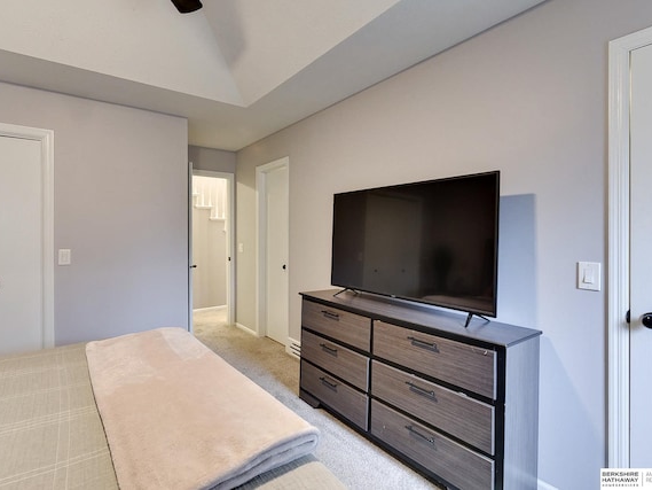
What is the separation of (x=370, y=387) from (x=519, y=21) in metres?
2.17

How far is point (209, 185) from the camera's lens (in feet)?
19.2

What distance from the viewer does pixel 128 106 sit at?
3.06m

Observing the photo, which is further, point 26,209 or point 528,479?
point 26,209

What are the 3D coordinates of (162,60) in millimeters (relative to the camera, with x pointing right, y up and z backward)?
(-1236, 1388, -2589)

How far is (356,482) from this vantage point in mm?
1816

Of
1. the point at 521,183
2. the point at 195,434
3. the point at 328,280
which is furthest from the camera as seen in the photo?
the point at 328,280

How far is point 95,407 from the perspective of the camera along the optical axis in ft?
4.04

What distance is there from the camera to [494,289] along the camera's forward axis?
1702mm

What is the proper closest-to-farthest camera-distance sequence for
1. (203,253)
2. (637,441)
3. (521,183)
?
(637,441), (521,183), (203,253)

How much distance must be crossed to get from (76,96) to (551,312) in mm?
3696

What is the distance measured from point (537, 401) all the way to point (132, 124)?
142 inches

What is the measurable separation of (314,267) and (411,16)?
2.16 metres

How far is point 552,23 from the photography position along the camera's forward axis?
1728mm

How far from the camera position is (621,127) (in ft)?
5.00

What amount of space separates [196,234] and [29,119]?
326cm

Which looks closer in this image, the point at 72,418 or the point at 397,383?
the point at 72,418

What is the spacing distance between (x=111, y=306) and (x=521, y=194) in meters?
3.23

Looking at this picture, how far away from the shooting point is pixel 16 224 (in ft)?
8.64

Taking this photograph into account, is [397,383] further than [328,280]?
No

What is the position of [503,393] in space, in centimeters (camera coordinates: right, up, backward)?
(77, -64, -153)

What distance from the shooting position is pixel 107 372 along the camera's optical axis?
1.48 meters

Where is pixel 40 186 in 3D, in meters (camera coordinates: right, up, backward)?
(-2.28, 0.47, -2.72)
